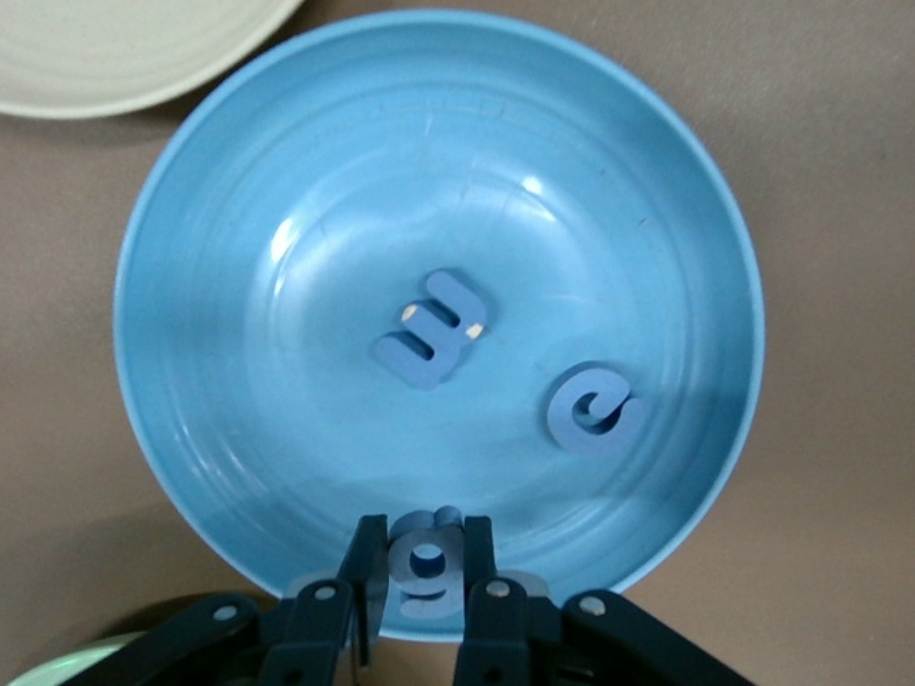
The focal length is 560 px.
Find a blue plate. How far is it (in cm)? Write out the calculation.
Position in the image: (395, 149)
Edges: (116, 296), (762, 312)
Size in pixels = sqrt((762 - 116)^2 + (312 - 296)^2) = 646 px
Actual size: about 19.3 cm
Distance from the camera = focal length * actual size / size in pixels = 560 * 19.3 / 646 = 16.7 cm
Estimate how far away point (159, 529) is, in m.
0.220
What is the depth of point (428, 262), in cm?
18.4
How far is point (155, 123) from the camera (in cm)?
18.2
